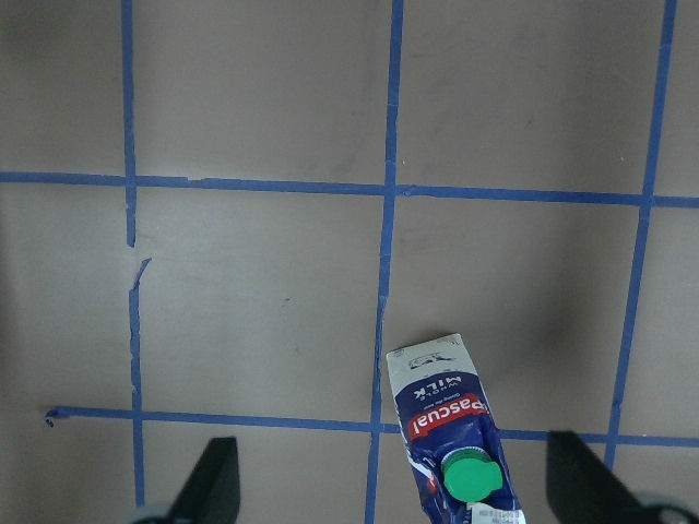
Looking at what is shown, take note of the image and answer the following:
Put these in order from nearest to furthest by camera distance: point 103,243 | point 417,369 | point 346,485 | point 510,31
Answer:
point 417,369, point 510,31, point 103,243, point 346,485

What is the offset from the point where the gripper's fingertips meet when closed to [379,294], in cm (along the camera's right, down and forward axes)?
(1.5, -2.7, 32.8)

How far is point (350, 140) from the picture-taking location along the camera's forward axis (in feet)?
1.522

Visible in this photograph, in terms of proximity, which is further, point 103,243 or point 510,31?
point 103,243

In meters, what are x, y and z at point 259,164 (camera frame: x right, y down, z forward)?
(-0.086, -0.091, 0.470)

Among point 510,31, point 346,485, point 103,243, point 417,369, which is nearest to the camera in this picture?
point 417,369

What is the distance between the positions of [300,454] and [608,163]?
0.409m

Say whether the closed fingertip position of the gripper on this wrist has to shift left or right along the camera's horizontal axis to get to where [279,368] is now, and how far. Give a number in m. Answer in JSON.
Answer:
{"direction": "left", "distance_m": 0.084}

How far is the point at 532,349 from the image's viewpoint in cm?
49.3

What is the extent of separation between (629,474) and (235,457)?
1.679ft

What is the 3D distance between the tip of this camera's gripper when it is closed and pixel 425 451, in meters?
0.177

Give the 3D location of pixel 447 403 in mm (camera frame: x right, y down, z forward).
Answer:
(64, 95, 341)

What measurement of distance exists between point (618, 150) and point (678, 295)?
15.1cm

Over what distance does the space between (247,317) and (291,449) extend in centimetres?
14.5

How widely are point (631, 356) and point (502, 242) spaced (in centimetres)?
17.1

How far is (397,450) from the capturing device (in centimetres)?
51.7

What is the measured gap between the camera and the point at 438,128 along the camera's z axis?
1.508ft

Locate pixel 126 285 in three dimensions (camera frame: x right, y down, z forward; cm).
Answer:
(-22.0, 2.3, 49.5)

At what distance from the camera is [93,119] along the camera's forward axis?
467mm

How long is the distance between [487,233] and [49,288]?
42.8cm

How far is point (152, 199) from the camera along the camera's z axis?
0.479 metres

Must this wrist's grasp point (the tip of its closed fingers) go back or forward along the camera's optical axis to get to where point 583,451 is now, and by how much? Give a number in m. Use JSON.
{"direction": "back", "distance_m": 0.030}

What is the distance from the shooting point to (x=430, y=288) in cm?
48.6

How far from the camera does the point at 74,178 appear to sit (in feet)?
1.567

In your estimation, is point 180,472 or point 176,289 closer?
point 176,289

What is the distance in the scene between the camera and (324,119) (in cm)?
46.1
